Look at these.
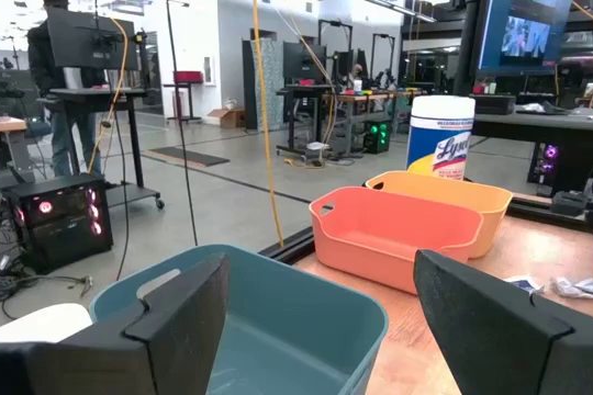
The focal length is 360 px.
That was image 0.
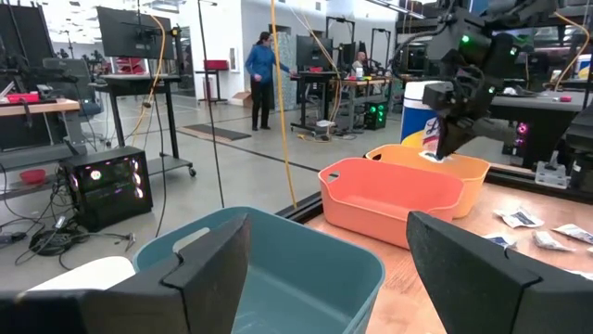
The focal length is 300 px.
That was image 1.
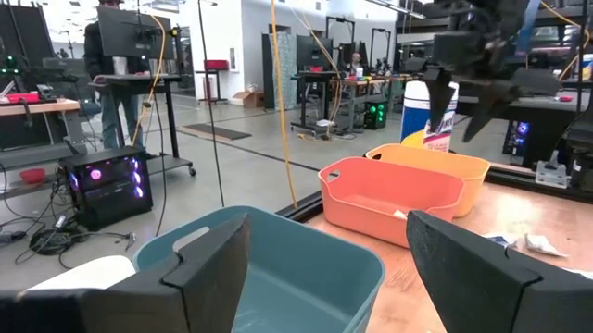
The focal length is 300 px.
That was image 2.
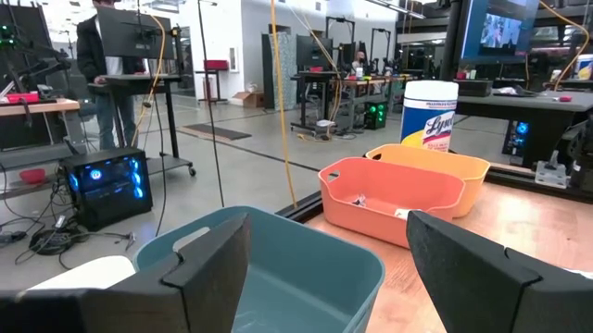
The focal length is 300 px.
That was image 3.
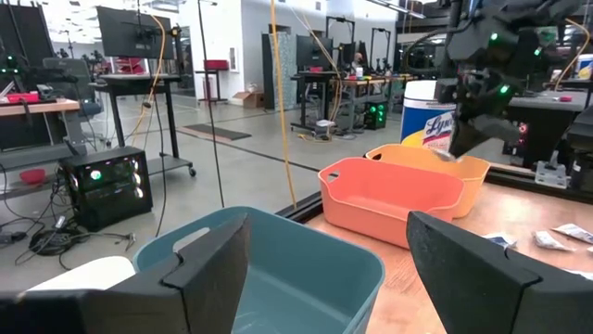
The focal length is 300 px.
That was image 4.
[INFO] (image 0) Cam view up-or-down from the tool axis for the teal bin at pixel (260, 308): down
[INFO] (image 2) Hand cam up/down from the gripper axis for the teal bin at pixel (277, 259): down
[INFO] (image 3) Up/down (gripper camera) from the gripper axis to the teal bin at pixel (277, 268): down
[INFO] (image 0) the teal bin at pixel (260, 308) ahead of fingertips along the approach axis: 19.3 cm
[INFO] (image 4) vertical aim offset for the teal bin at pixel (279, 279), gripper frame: down by 18.2 cm
